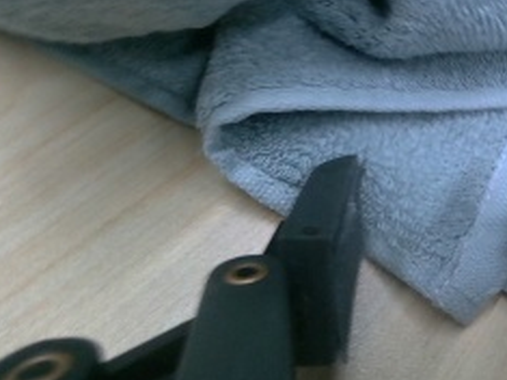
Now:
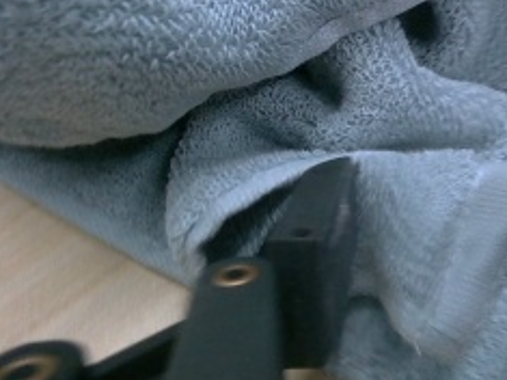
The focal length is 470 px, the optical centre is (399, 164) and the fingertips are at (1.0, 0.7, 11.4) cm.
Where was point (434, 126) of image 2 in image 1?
[472, 38]
